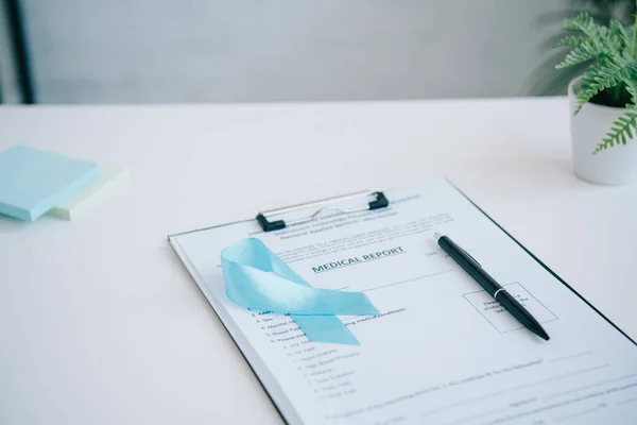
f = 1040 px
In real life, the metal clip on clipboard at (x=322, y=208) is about 10.3 centimetres long.
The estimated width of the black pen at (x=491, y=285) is 0.9 centimetres.
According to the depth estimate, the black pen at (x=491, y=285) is 73.7 centimetres from the camera.
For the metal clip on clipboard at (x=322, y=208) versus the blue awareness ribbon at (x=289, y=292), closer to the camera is the blue awareness ribbon.
